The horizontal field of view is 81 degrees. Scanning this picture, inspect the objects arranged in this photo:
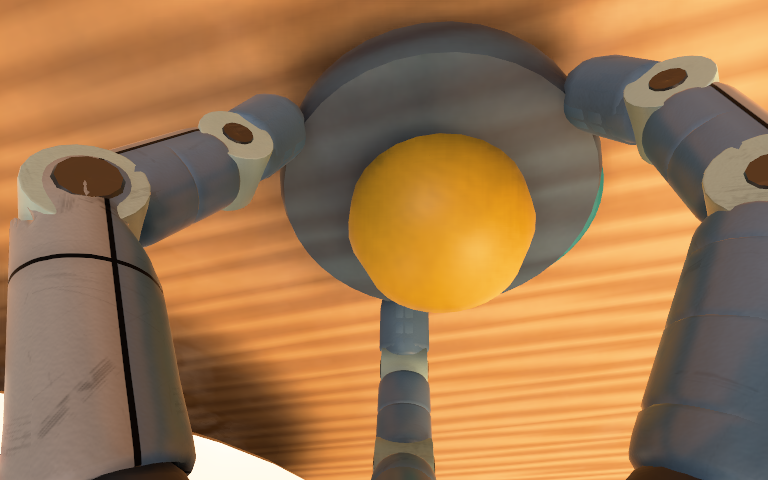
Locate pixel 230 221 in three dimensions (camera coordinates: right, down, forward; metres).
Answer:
(-0.060, -0.007, 0.176)

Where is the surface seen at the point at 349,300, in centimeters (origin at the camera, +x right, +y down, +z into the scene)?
(-1.6, 2.8, 20.7)

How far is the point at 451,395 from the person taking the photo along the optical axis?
264 millimetres

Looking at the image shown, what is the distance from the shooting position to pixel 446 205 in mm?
104

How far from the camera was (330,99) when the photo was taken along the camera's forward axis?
0.11 meters

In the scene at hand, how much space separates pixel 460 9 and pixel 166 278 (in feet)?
0.53

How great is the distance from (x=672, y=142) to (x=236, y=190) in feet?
0.28

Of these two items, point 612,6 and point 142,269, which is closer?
point 142,269

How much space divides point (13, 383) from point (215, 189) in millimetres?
47

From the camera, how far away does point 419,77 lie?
108 mm

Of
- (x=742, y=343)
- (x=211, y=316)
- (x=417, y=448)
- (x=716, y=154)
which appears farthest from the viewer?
(x=211, y=316)

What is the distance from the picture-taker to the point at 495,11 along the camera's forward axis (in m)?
0.12

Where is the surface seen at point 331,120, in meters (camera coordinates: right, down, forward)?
(-0.014, -0.031, 0.117)

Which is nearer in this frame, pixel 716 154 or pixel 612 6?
pixel 716 154

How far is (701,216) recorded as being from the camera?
7.6 cm

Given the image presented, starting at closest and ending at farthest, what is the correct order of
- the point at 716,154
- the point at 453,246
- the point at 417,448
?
the point at 716,154, the point at 453,246, the point at 417,448

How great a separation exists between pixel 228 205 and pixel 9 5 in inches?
3.65

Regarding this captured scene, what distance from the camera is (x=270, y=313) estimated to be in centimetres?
21.5

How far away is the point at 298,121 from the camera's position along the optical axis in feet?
0.38

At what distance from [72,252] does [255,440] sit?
28.9cm

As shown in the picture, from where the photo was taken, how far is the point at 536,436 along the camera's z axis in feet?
0.98

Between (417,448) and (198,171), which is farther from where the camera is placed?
(417,448)

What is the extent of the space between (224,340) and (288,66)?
151 mm
